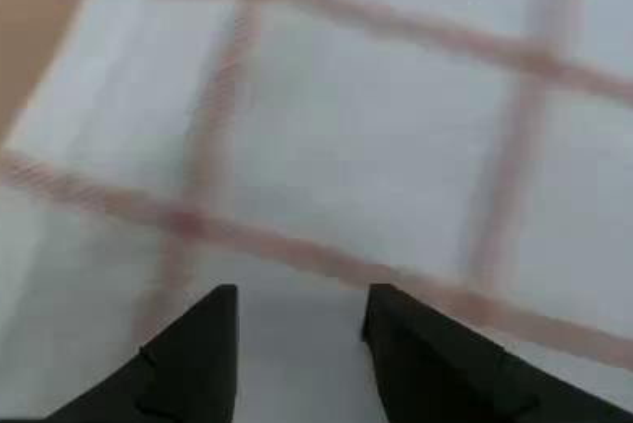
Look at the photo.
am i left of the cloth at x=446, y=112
Yes
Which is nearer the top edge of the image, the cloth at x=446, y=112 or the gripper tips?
The cloth at x=446, y=112
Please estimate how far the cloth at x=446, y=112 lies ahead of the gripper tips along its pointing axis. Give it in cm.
3.4
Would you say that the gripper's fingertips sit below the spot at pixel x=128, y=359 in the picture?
No
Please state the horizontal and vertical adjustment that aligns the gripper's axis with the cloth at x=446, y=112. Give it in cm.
3.5 right, then 3.5 up
